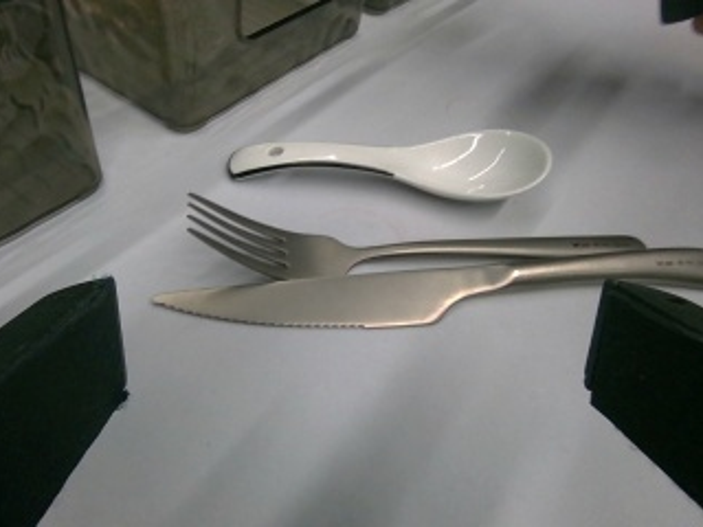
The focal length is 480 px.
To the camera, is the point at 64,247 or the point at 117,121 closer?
the point at 64,247

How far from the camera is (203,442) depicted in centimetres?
13.2

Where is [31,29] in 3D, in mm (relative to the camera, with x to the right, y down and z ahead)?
(-90, -66, 127)

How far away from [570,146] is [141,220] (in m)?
0.218

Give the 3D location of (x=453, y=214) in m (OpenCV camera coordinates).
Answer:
(0.044, -0.021, 0.211)

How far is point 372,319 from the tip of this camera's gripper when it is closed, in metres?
0.056

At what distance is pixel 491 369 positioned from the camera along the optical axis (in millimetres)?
167

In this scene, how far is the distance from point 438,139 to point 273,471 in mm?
176

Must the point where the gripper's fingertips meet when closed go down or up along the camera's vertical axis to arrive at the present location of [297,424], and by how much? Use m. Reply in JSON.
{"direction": "down", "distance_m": 0.041}

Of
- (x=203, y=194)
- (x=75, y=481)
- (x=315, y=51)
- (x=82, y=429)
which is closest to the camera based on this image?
(x=82, y=429)

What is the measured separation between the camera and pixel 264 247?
0.568 ft

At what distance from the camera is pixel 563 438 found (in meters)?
0.157

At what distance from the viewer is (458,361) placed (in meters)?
0.166

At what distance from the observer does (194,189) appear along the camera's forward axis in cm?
19.0

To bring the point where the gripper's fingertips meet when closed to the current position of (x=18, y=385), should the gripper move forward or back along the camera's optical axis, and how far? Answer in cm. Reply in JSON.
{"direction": "back", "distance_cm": 5.9}

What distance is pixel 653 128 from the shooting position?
0.289m

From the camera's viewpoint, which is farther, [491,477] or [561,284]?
[561,284]

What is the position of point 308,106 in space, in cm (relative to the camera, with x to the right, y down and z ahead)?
(-2.2, -7.9, 23.9)

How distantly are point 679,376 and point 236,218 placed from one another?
0.135 metres

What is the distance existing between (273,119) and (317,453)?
0.156m

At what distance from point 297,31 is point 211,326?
160mm

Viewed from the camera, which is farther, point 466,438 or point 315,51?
point 315,51

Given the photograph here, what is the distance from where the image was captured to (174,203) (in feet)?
0.602

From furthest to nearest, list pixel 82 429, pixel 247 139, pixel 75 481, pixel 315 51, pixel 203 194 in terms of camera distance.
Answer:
1. pixel 315 51
2. pixel 247 139
3. pixel 203 194
4. pixel 75 481
5. pixel 82 429

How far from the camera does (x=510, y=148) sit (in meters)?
0.216

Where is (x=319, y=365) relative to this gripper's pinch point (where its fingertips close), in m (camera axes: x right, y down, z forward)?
(-0.011, 0.026, 0.040)

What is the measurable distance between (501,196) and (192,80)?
136 mm
